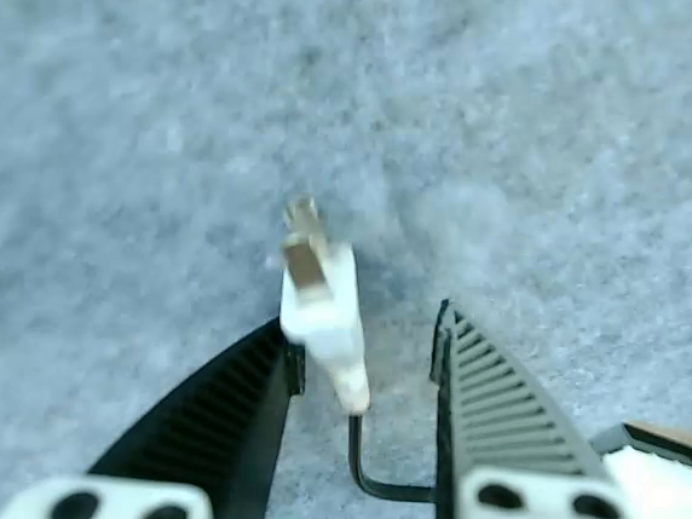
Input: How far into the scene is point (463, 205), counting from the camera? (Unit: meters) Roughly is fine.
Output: Point (463, 205) sits about 0.11 meters away.
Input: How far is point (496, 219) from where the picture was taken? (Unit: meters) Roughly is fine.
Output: Depth: 0.12 meters.
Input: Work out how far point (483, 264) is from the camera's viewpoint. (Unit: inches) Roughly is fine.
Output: I'd estimate 5 inches.
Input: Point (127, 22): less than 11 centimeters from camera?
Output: Yes
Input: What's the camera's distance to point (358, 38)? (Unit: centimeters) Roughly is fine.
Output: That's 9 centimeters.
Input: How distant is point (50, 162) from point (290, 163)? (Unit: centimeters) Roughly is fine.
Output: I'd say 4 centimeters.
